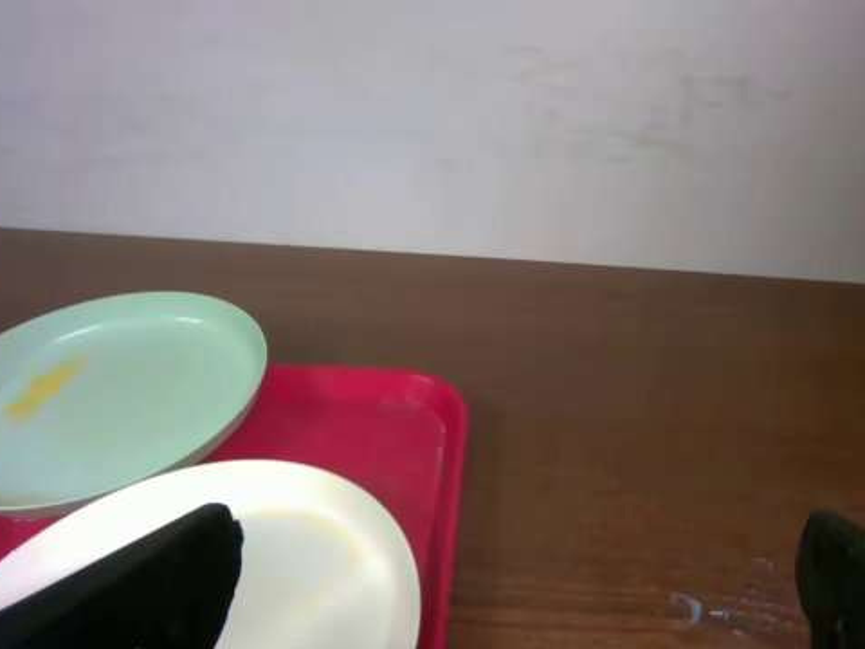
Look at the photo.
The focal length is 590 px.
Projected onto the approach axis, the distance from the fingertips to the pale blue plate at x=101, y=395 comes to 0.24 m.
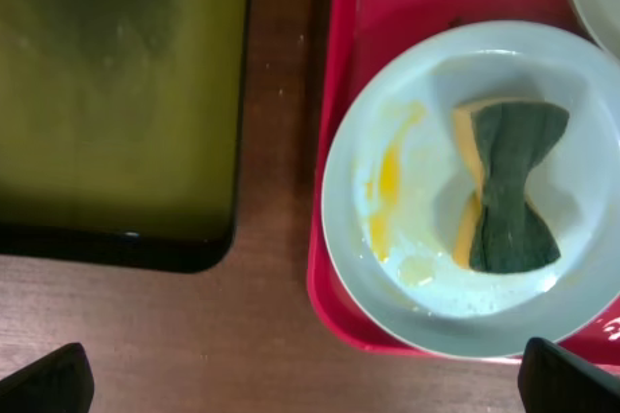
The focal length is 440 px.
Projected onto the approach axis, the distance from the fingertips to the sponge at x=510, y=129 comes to 0.14 m.
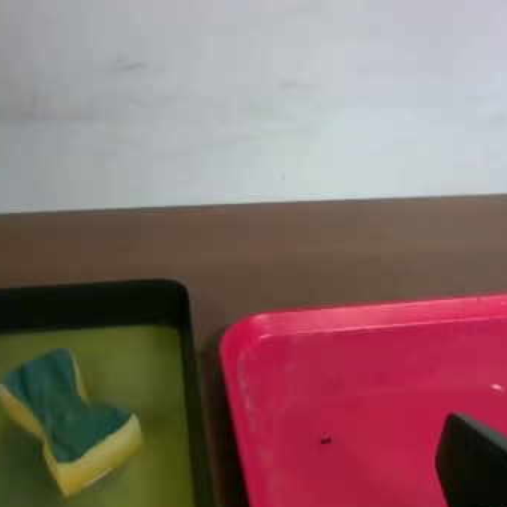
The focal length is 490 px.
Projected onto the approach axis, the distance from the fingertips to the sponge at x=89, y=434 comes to 0.14 m.
